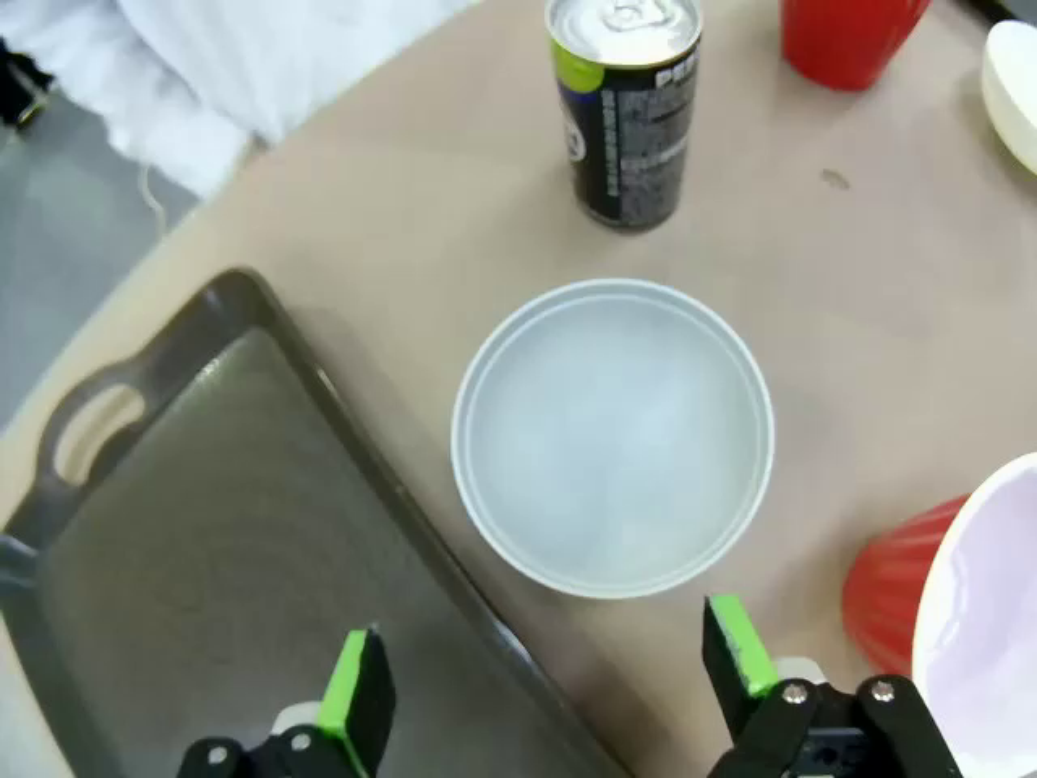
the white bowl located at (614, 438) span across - 4.4 in
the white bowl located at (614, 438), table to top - 1.8 in
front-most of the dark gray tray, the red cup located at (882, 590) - the red cup
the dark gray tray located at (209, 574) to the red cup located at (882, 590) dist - 11.4 in
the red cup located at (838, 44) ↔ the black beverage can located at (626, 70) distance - 6.6 in
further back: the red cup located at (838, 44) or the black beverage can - the red cup
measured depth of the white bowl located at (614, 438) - 9.5 in
